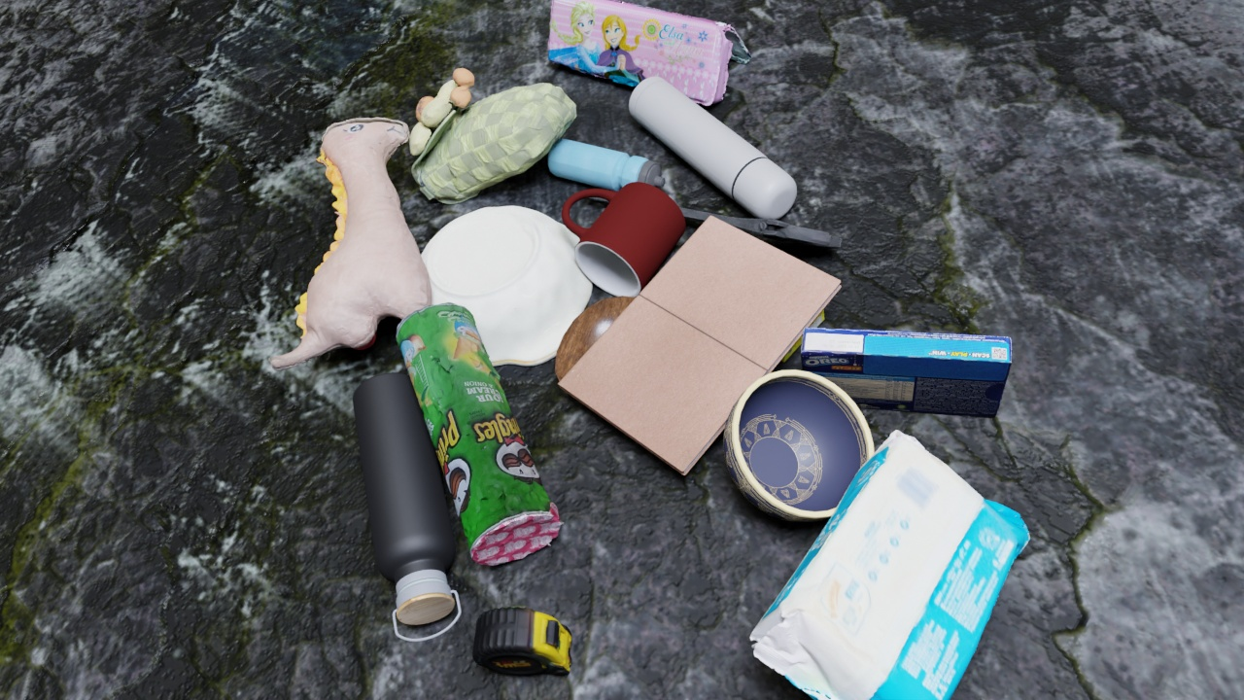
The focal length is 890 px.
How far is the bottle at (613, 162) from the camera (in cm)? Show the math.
Opposite edges: (547, 155), (664, 182)
Actual span parallel to the image plane: about 12.4 cm
Apparent span = sqrt((664 - 547)^2 + (182 - 155)^2) = 120 px
Distance = focal length * actual span / apparent span = 890 * 12.4 / 120 = 92.0 cm
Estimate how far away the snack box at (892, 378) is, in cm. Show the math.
Opposite edges: (800, 363), (1008, 374)
Actual span parallel to the image plane: about 16.1 cm
Apparent span = sqrt((1008 - 800)^2 + (374 - 363)^2) = 208 px
Distance = focal length * actual span / apparent span = 890 * 16.1 / 208 = 68.9 cm
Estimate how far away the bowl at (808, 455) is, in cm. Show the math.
Opposite edges: (798, 370), (798, 520)
Actual span parallel to the image plane: about 11.4 cm
Apparent span = 520 - 370 = 150 px
Distance = focal length * actual span / apparent span = 890 * 11.4 / 150 = 67.6 cm
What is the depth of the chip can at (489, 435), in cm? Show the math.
Opposite edges: (433, 306), (521, 559)
Actual span parallel to the image plane: about 21.9 cm
Apparent span = sqrt((521 - 433)^2 + (559 - 306)^2) = 268 px
Distance = focal length * actual span / apparent span = 890 * 21.9 / 268 = 72.7 cm
